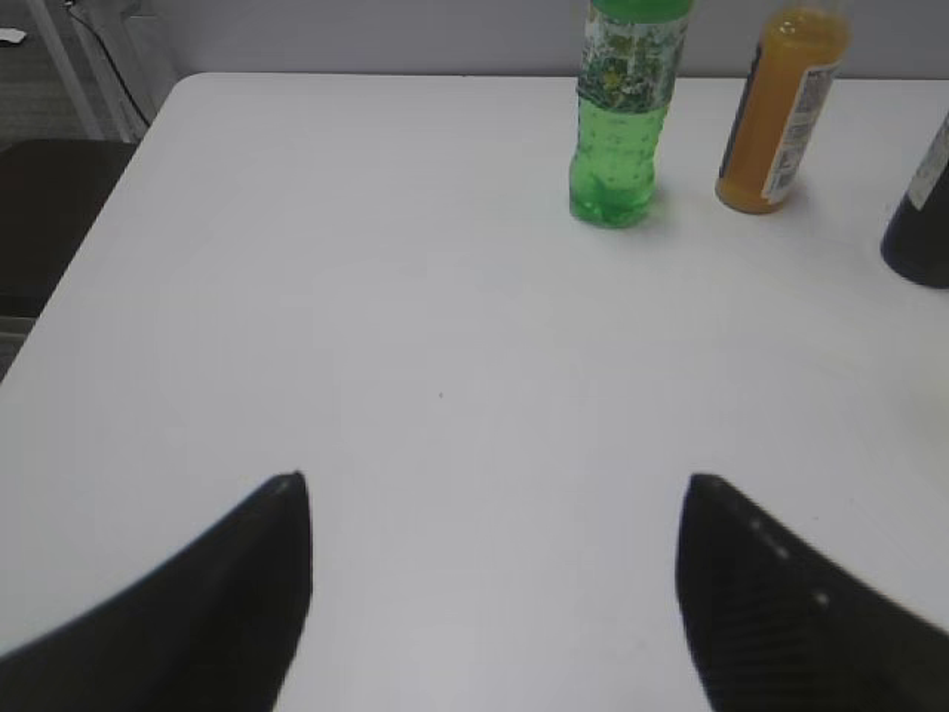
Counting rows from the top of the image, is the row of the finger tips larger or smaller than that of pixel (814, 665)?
The row number is smaller for the finger tips.
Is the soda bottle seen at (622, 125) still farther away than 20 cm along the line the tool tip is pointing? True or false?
True
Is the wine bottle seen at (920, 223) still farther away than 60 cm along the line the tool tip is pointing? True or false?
False
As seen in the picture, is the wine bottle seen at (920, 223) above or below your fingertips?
In the picture, the wine bottle seen at (920, 223) is above the fingertips.
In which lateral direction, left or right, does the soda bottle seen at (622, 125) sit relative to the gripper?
The answer is right.
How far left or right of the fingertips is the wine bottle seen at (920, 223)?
Approximately 26.0 cm right.
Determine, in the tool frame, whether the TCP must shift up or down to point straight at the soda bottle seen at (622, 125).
Shift up.
